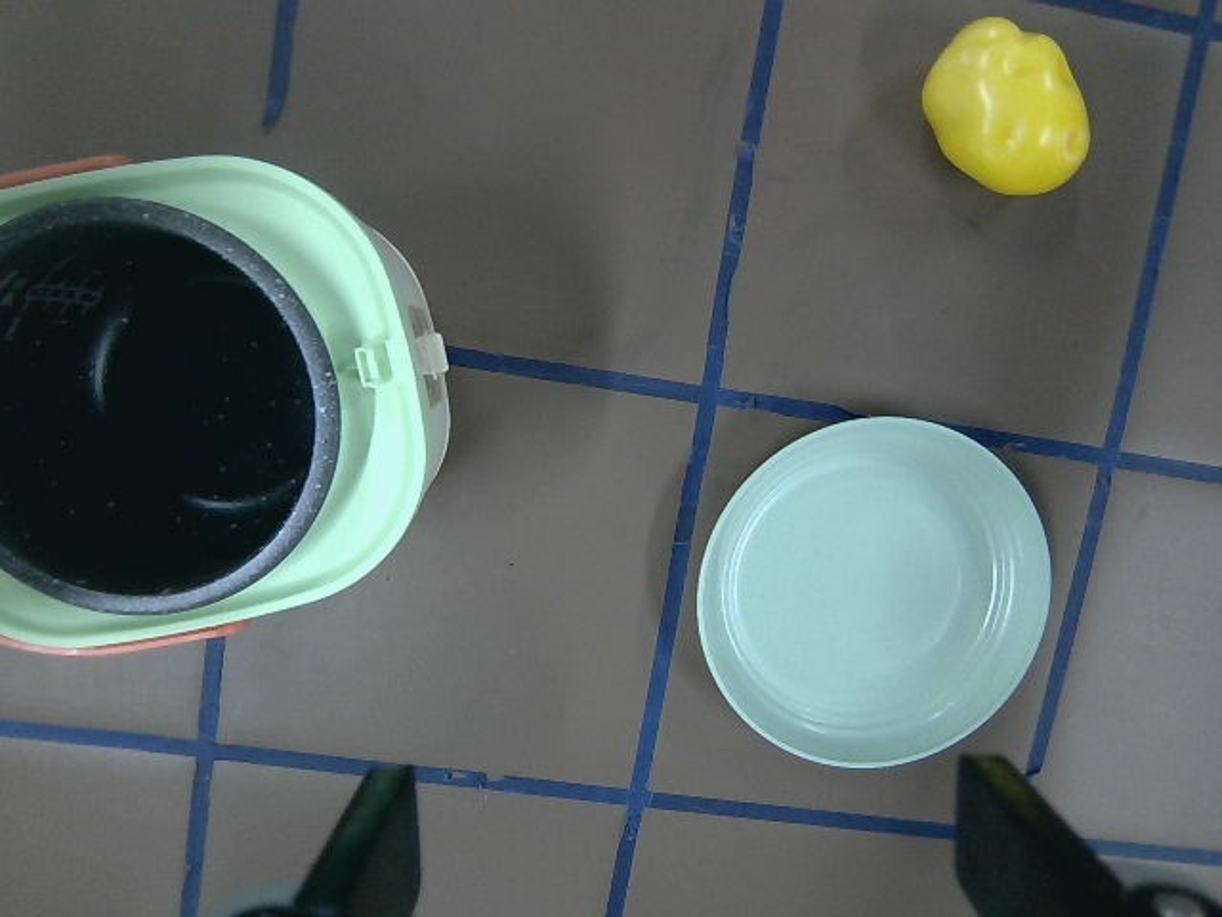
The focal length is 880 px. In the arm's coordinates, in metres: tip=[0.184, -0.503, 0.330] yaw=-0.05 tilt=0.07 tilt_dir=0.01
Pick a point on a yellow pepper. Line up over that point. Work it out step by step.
Yellow pepper: pixel (1007, 106)
Where the gripper would land: (595, 509)
Gap right in the image ≈ 0.207 m
Gap up in the image ≈ 0.205 m
Image right, in the arm's axes = (cos(yaw), sin(yaw)) = (cos(-0.05), sin(-0.05)) = (0.999, -0.050)
Image up, in the arm's axes = (-sin(yaw), cos(yaw)) = (0.050, 0.999)
Move = gap right × image right + gap up × image up = 0.207 × (0.999, -0.050) + 0.205 × (0.050, 0.999) = (0.217, 0.194) m
New position = tip + move = (0.184, -0.503) + (0.217, 0.194) = (0.401, -0.309) m
Distance to move = √(0.217² + 0.194²) = 0.291 m
Lined up before moving (within 0.02 m)? 0.291 ≥ 0.02, so no
